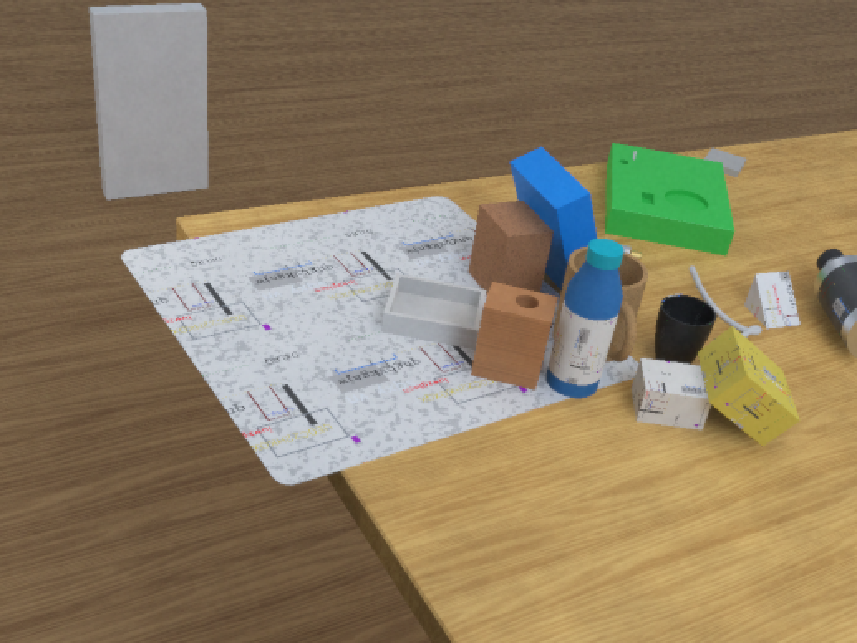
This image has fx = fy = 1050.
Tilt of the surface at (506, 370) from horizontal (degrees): 90°
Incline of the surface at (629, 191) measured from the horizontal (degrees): 0°
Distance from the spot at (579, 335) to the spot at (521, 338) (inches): 2.0 inches
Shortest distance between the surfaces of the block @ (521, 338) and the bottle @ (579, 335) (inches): 0.2 inches
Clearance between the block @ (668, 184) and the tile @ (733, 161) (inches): 1.8 inches
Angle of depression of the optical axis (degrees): 34°
